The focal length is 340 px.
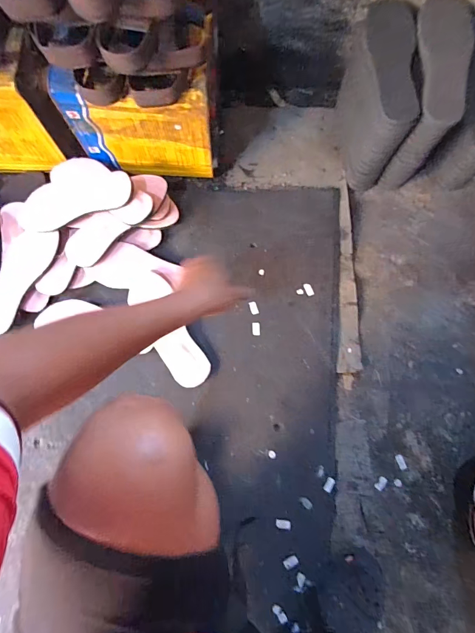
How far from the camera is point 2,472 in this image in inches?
7.96

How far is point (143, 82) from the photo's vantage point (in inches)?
20.41

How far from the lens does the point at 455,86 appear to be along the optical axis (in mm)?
606

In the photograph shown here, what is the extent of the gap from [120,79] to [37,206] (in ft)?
1.031

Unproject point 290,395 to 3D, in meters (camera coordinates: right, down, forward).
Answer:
(0.101, 0.154, 0.649)

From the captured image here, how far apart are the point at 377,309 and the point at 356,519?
1.304 feet

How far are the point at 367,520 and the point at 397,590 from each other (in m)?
0.110

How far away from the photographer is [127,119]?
593 mm

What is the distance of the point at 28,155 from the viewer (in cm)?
69.9

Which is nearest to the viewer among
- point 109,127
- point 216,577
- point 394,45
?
point 216,577

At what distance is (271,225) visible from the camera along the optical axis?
73.7cm

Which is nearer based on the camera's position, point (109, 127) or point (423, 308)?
point (109, 127)

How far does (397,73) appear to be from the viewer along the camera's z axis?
660 mm

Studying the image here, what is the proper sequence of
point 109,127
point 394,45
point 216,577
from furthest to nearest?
point 394,45 > point 109,127 > point 216,577

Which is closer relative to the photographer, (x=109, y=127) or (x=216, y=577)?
(x=216, y=577)

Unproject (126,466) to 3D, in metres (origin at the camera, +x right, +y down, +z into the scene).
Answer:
(-0.085, 0.115, 0.252)

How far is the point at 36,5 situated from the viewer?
416 mm

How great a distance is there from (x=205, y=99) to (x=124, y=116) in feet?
0.486

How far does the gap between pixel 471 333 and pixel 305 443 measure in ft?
1.326

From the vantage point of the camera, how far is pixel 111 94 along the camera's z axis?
21.54 inches

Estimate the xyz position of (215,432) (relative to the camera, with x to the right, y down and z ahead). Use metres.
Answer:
(-0.041, 0.219, 0.626)

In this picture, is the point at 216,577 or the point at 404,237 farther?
the point at 404,237

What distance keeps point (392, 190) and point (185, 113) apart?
469 mm
